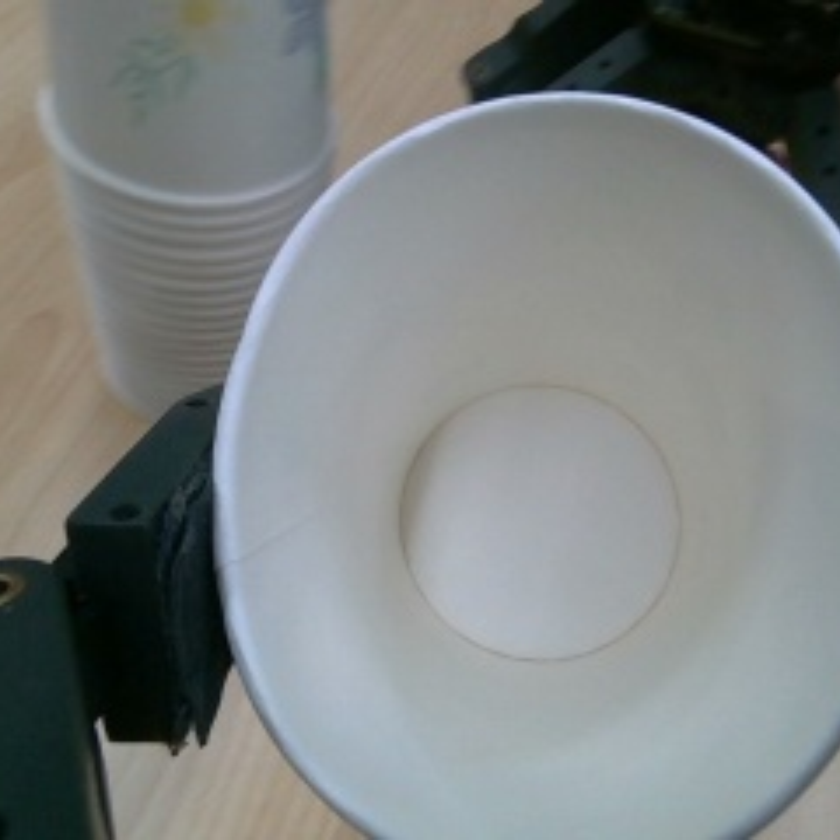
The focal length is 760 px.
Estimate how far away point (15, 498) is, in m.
0.23
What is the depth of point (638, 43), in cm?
19.1
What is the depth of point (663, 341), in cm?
10.6
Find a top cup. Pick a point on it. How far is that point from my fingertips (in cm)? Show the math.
Where the fingertips would meet: pixel (509, 471), depth: about 11.4 cm
Top cup: pixel (190, 78), depth: about 15.8 cm
Forward = object depth - fingertip depth = 15.8 - 11.4 = 4.4 cm
Right of the fingertips: about -6.3 cm
Down from the fingertips: about -7.9 cm
Total distance = sqrt(forward^2 + right^2 + down^2) = sqrt(4.4^2 + (-6.3)^2 + (-7.9)^2) = 11.0 cm
